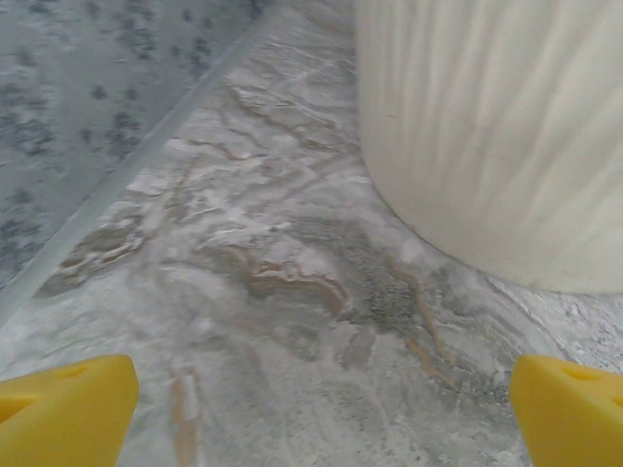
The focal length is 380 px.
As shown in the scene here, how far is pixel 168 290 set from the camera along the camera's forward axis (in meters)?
0.202

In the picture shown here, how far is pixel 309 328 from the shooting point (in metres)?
0.187

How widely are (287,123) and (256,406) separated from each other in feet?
0.603

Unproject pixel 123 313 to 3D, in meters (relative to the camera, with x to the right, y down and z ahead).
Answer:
(-0.100, 0.041, 0.196)

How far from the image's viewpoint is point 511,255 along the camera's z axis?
174 millimetres

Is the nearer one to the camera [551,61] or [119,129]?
[551,61]

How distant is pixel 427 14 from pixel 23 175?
0.257 metres

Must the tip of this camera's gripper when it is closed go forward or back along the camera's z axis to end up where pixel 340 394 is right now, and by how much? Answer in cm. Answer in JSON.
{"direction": "forward", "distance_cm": 7.6}

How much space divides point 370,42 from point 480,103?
59 mm

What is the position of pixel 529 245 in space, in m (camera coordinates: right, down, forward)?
(0.092, 0.005, 0.163)

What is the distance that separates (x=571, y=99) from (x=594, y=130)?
13mm

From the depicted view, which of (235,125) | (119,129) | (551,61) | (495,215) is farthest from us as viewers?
(119,129)

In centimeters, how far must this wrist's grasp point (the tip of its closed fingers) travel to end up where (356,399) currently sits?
8.6

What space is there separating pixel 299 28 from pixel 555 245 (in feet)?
0.925

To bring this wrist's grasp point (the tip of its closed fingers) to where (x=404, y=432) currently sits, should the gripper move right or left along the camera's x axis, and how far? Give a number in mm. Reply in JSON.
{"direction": "right", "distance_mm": 36}

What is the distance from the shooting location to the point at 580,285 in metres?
0.180

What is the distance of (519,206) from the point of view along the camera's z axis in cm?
14.8

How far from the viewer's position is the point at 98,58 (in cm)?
26.6

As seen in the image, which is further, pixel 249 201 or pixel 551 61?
pixel 249 201

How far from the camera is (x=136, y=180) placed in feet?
0.807

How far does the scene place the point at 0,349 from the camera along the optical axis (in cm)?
18.8

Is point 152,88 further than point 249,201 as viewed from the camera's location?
Yes

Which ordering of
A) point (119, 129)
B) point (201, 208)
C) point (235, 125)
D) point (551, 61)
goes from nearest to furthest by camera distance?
point (551, 61), point (201, 208), point (235, 125), point (119, 129)

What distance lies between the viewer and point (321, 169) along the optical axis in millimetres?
243

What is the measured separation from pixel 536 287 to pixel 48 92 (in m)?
0.308

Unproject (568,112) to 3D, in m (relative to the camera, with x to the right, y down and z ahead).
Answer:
(0.072, -0.035, 0.108)

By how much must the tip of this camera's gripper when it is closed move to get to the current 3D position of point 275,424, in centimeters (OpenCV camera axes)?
(-1.9, 4.7, 7.1)
